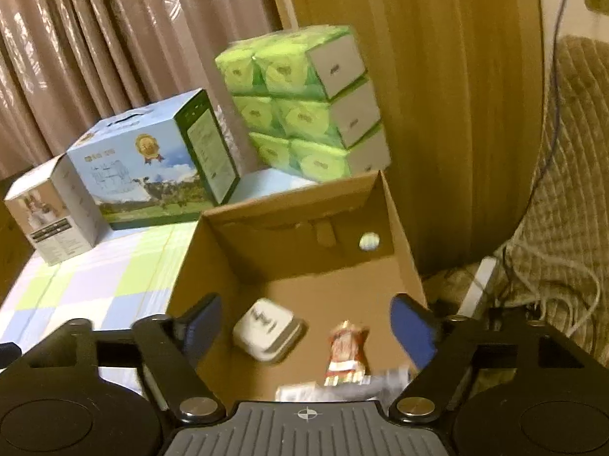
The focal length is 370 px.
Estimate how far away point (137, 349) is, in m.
0.079
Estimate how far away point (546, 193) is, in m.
0.647
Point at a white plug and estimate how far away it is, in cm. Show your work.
Pixel: (266, 329)
Edge pixels: (244, 313), (292, 350)
Size in pixels = √((292 - 244)² + (350 - 313)²) = 61 px
Actual size ≈ 6.6 cm
Depth = focal length · actual size / size in pixels = 370 · 6.6 / 61 = 40.0 cm
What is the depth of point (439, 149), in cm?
72.6
